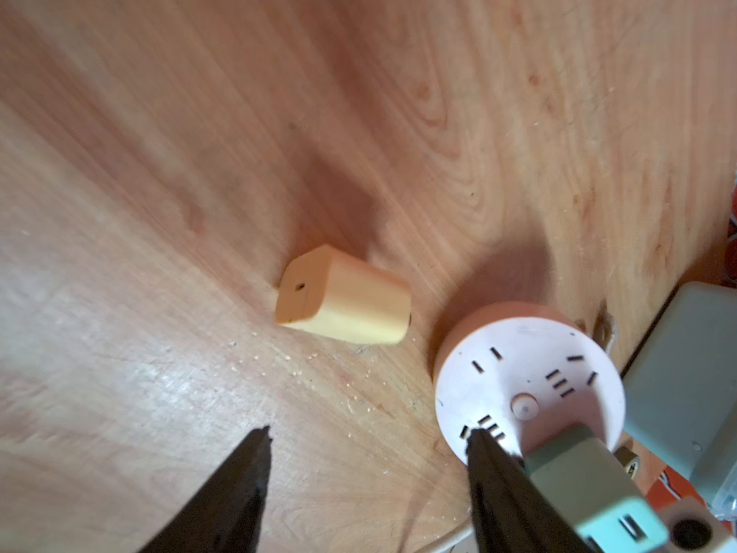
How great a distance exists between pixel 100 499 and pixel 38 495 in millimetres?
21

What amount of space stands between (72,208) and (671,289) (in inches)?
21.73

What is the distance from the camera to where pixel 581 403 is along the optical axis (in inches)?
6.83

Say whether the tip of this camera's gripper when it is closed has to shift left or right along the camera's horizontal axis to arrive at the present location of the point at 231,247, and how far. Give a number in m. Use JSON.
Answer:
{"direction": "left", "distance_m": 0.054}

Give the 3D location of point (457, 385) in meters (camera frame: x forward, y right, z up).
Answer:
(0.182, 0.051, -0.059)

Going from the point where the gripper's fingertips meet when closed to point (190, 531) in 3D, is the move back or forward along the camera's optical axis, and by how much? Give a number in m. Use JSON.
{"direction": "back", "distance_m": 0.036}

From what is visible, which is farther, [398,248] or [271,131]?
[398,248]

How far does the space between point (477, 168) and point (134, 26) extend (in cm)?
15.8

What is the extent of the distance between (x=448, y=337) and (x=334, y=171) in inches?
4.65

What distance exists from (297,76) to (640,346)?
0.493 meters

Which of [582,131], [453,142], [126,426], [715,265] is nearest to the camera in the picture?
[126,426]

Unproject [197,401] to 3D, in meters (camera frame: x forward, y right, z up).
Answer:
(0.140, -0.078, -0.053)

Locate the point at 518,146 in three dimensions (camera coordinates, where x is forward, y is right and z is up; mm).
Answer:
(185, 89, 73)

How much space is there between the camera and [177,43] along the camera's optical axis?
97mm

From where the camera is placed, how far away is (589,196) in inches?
9.35

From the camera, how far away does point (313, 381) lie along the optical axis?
16.8cm

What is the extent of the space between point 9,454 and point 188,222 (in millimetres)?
102

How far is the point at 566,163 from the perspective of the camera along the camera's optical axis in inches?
8.35

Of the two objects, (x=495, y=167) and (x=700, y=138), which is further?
(x=700, y=138)

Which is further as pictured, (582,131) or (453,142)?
(582,131)

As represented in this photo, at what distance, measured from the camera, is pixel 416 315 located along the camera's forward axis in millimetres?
189

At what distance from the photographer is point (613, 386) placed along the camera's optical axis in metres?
0.171

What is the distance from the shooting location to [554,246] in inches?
9.27

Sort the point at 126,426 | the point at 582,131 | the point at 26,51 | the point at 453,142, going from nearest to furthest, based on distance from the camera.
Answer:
the point at 26,51
the point at 126,426
the point at 453,142
the point at 582,131

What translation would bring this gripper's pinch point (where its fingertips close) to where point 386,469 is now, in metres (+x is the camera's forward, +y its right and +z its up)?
(0.129, 0.014, -0.081)

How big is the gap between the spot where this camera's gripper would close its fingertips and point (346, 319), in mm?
39

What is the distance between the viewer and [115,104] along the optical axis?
0.095 metres
